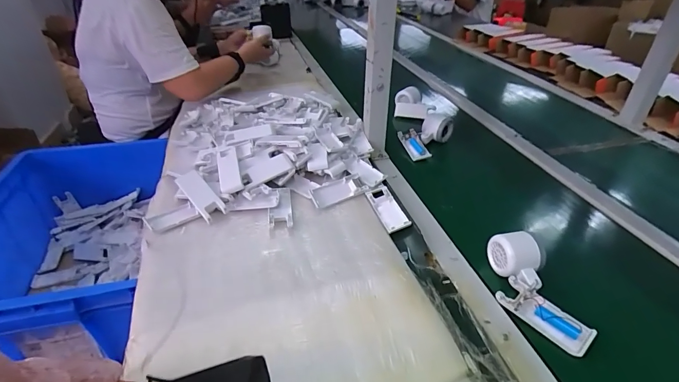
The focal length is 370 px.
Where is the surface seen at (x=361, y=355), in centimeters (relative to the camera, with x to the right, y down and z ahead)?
(2.4, 18.0, 40.3)

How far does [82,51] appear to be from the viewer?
962mm

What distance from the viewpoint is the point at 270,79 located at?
1.186 meters

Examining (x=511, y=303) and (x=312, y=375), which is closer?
(x=312, y=375)

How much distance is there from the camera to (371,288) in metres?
0.477

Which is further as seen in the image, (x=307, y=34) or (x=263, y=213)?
(x=307, y=34)

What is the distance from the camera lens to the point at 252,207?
61.5 cm

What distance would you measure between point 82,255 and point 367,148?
0.727 m

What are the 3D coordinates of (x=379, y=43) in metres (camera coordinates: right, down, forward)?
(0.071, -0.260, 0.652)

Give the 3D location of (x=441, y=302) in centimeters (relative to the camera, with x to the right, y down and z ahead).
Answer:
(12.8, 14.1, 46.5)

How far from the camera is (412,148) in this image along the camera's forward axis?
31.56 inches

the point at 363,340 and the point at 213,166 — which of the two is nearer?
the point at 363,340

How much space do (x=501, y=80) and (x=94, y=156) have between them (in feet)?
7.527

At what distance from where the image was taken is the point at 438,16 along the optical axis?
220.4 cm

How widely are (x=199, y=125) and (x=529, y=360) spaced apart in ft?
2.542

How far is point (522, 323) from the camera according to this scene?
0.448m

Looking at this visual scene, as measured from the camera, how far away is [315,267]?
0.516 metres

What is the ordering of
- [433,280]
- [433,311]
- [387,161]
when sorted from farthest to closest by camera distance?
[387,161] > [433,280] > [433,311]

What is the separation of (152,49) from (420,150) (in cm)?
70.9

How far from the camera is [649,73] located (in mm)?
882

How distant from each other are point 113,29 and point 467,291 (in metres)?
0.998

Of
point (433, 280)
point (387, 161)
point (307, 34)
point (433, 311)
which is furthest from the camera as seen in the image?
point (307, 34)

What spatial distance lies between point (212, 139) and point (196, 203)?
8.34 inches
